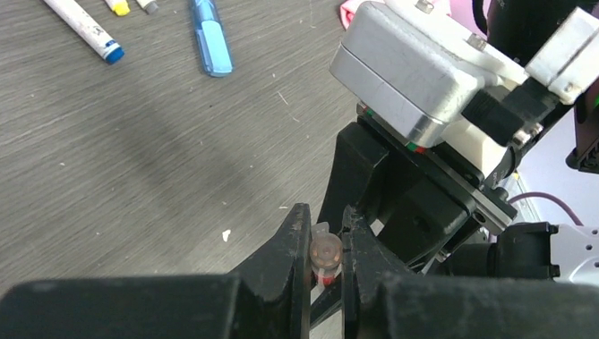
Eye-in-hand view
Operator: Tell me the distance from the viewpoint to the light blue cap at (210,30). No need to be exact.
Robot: 35 cm.
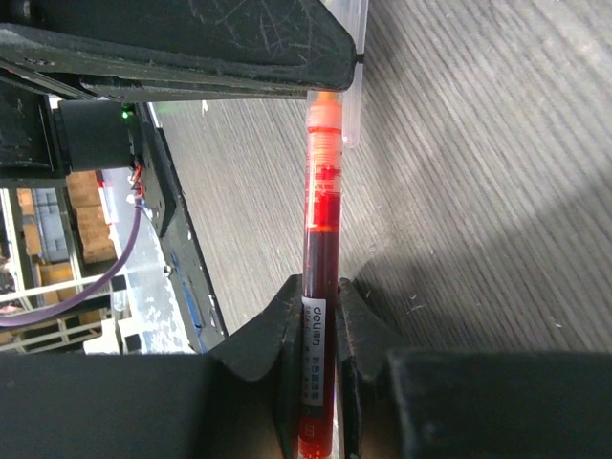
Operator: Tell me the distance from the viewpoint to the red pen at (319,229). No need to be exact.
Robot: 11 cm.
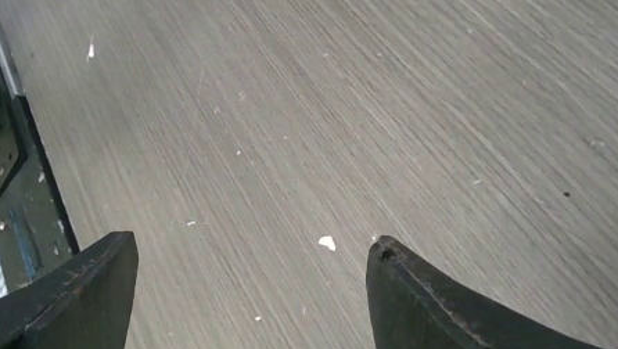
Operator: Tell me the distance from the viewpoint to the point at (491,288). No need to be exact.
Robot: 25 cm.
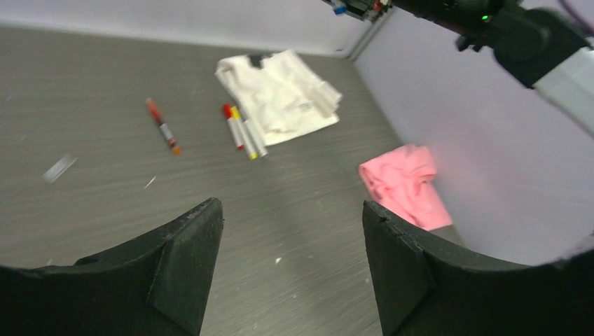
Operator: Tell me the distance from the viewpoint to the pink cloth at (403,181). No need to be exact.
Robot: 74 cm.
